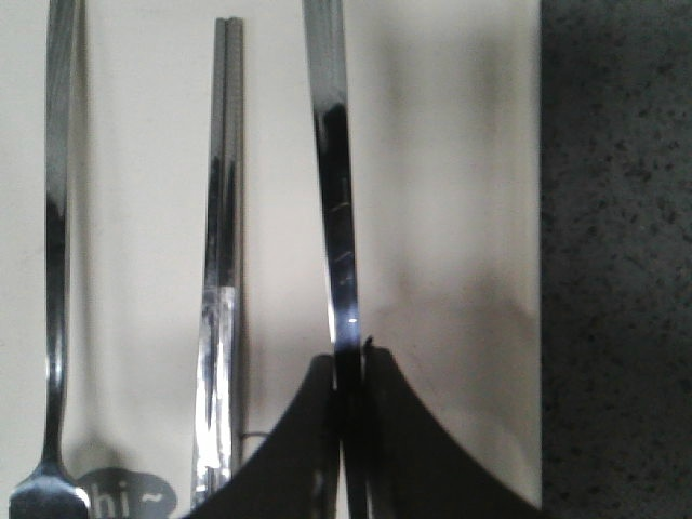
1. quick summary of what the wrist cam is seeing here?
Dark gripper fingers at a shiny metal utensil handle, above a pale container with more metal utensils in it, beside a dark speckled surface.
2. Quick one: the spot at pixel (619, 468) nearer the lens than the spot at pixel (275, 474)? Write 1 for yes and 0 for no.
0
3. How much farther off is the spot at pixel (587, 255) than the spot at pixel (355, 397)?
Along the optical axis, the spot at pixel (587, 255) is offset behind the spot at pixel (355, 397) by 44 millimetres.
4. Is the chopsticks near (222, 216) in front of the spoon handle near (333, 161), as seen from the camera? Write 1 for yes and 0 for no.
0
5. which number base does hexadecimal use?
base 16
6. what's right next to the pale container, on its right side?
a dark speckled surface
7. Check whether the distance from the camera to the spot at pixel (651, 290) exceeds 300 millimetres. Write 1 for yes and 0 for no.
0
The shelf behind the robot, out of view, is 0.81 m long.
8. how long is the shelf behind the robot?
0.81 m
